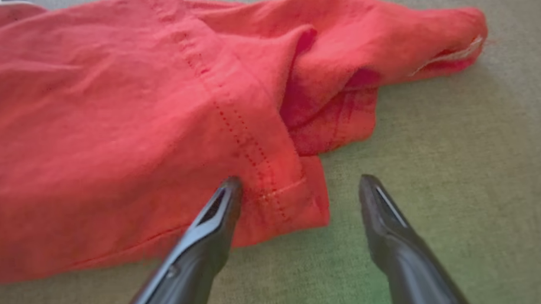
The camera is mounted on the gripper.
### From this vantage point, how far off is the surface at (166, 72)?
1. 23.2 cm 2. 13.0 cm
2

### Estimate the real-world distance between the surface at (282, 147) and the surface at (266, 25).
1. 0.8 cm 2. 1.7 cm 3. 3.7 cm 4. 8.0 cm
4

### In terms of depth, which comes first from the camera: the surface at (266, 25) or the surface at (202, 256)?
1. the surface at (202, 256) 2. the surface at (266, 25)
1

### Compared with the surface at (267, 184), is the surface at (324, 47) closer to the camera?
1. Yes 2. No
2

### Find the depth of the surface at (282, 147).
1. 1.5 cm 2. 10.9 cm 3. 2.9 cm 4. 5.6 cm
2

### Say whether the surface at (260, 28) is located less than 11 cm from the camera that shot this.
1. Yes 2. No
2

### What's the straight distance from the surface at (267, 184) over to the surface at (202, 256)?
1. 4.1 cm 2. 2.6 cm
1

